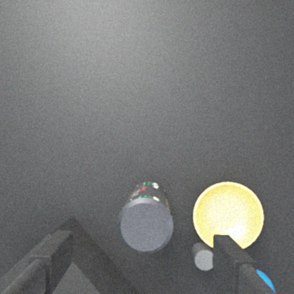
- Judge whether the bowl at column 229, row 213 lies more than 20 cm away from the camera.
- yes
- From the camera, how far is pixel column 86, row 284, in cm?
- The depth is 27.1 cm.
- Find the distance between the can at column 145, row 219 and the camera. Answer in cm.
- The camera is 21.6 cm from the can at column 145, row 219.
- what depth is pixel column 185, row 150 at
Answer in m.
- It's roughly 0.349 m from the lens.
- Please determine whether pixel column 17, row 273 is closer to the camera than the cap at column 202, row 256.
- yes
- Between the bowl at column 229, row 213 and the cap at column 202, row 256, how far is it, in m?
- It comes to 0.071 m.
